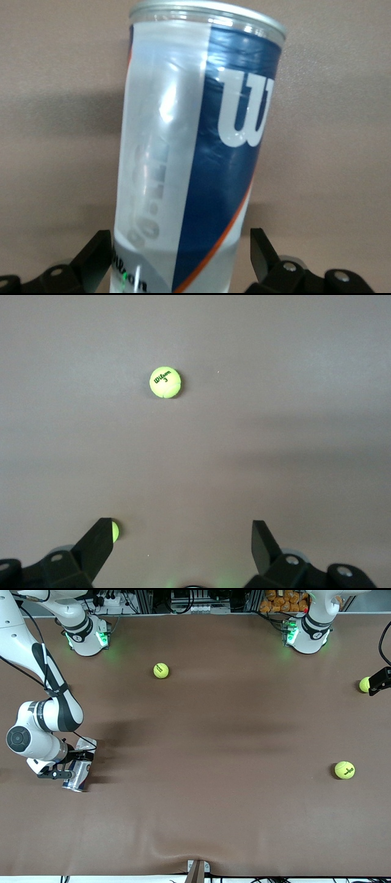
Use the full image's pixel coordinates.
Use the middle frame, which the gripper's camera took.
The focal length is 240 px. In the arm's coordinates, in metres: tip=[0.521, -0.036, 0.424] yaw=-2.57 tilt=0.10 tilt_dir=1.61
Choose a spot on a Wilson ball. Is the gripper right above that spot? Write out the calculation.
Wilson ball: pixel (165, 382)
Spot straight below the gripper: (201, 439)
Error right in the picture: about -0.074 m
Error up in the picture: about 0.133 m
Picture right, in the arm's axes = (cos(yaw), sin(yaw)) = (cos(-2.57), sin(-2.57)) = (-0.841, -0.541)
Picture up, in the arm's axes = (-sin(yaw), cos(yaw)) = (0.541, -0.841)
Move = error right * picture right + error up * picture up = -0.074 * (-0.841, -0.541) + 0.133 * (0.541, -0.841) = (0.134, -0.072) m
Target = tip + move = (0.521, -0.036) + (0.134, -0.072) = (0.655, -0.108) m
Length of the move = sqrt(0.134^2 + (-0.072)^2) = 0.152 m
Lined up (within 0.02 m)? 0.152 >= 0.02, so no
